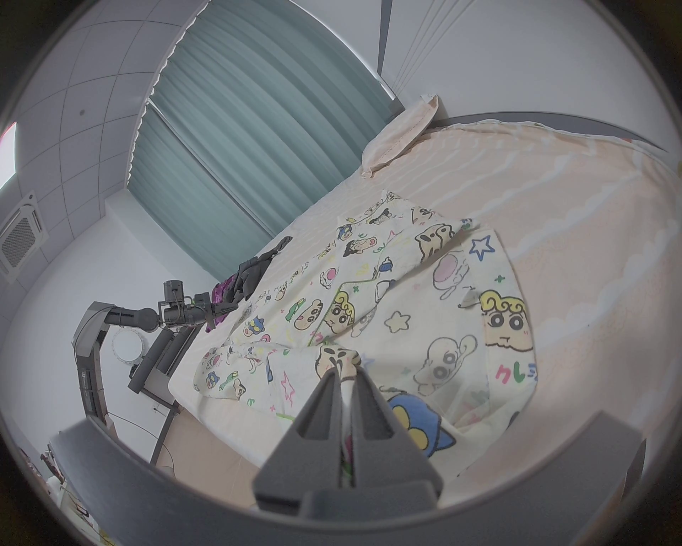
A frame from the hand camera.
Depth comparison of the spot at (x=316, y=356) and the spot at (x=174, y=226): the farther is the spot at (x=174, y=226).
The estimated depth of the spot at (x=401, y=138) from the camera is 0.58 m.
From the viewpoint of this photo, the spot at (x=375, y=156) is 0.64 m away.
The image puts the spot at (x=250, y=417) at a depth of 0.18 m.
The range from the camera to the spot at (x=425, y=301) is 0.15 m.
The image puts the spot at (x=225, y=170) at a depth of 1.57 m.
